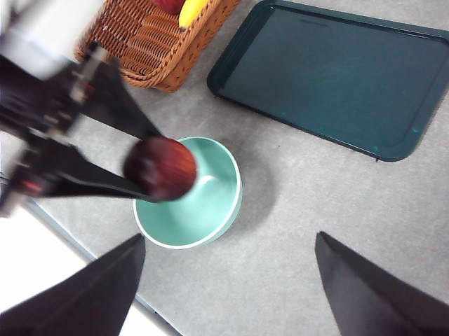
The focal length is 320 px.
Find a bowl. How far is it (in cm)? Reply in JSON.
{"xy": [192, 220], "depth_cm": 36.2}
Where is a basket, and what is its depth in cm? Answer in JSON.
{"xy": [156, 54], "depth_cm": 48.4}
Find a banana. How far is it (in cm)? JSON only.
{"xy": [186, 19], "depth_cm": 42.6}
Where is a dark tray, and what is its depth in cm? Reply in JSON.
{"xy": [359, 82], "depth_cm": 35.6}
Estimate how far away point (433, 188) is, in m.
0.294
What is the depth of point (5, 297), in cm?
41.4
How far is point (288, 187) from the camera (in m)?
0.342
